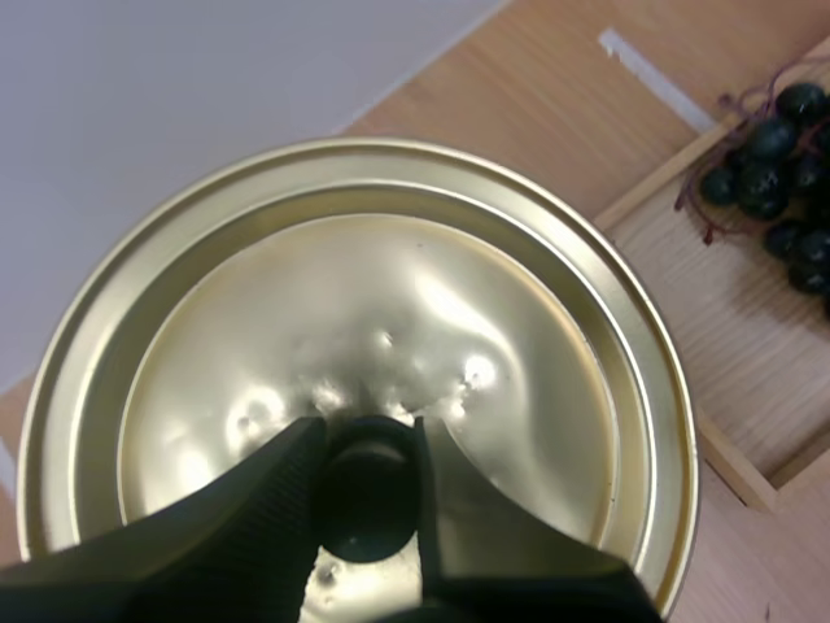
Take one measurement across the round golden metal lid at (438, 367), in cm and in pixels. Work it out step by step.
Real size ≈ 16.4 cm
Edges: (56, 334), (687, 390)
Apparent size = √((687 - 56)² + (390 - 334)²) = 633 px
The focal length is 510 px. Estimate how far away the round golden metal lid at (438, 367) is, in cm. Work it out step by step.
Distance from the camera = focal length · real size / apparent size = 510 · 16.4 / 633 = 13.2 cm
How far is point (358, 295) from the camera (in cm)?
14.2
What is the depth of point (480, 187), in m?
0.133
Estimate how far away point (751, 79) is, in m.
0.295
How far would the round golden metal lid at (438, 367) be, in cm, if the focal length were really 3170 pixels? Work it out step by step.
Distance from the camera = focal length · real size / apparent size = 3170 · 16.4 / 633 = 82.1 cm
